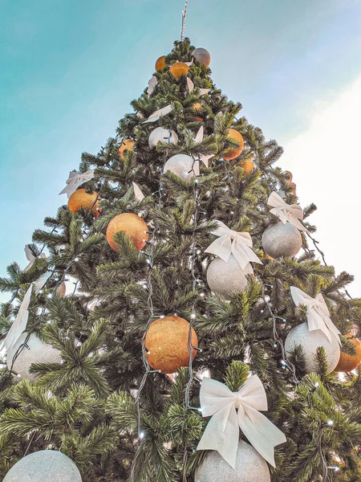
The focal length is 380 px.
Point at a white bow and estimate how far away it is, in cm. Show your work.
Position in the image: (237, 420)
Opposite edges: (202, 381), (274, 466)
Apparent span = sqrt((274 - 202)^2 + (466 - 381)^2) = 111 px
True span ≈ 30.5 cm
Depth = focal length * true span / apparent span = 380 * 30.5 / 111 = 104.4 cm
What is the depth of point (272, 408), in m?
1.22
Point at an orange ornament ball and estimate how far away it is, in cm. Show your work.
Position in the image: (169, 344)
Opposite edges: (163, 373), (175, 316)
Apparent span = sqrt((175 - 163)^2 + (373 - 316)^2) = 58 px
True span ≈ 18.8 cm
Depth = focal length * true span / apparent span = 380 * 18.8 / 58 = 123.2 cm
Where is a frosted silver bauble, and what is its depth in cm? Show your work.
Position in the image: (312, 346)
Opposite edges: (288, 333), (338, 361)
Apparent span = sqrt((338 - 288)^2 + (361 - 333)^2) = 57 px
True span ≈ 20.2 cm
Depth = focal length * true span / apparent span = 380 * 20.2 / 57 = 134.7 cm
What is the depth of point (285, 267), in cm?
182.4
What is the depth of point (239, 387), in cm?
109.9
